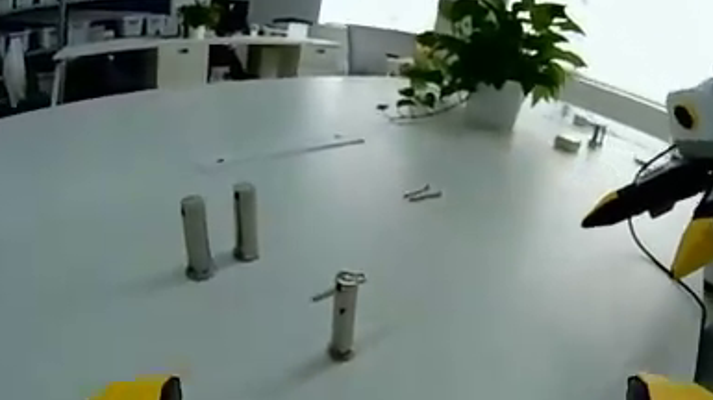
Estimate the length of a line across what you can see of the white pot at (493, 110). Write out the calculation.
Physical size ≈ 12.3 cm
Opposite edges: (470, 98), (519, 109)
Size in pixels = √((519 − 470)² + (109 − 98)²) = 50 px
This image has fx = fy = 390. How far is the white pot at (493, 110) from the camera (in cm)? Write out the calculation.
Distance from the camera = focal length × physical size ÷ size in pixels = 390 × 12.3 ÷ 50 = 95.9 cm
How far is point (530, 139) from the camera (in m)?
0.91
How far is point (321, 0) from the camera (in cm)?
394.6
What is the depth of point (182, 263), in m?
0.29
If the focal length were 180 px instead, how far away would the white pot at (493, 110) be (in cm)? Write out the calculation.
Distance from the camera = focal length × physical size ÷ size in pixels = 180 × 12.3 ÷ 50 = 44.3 cm
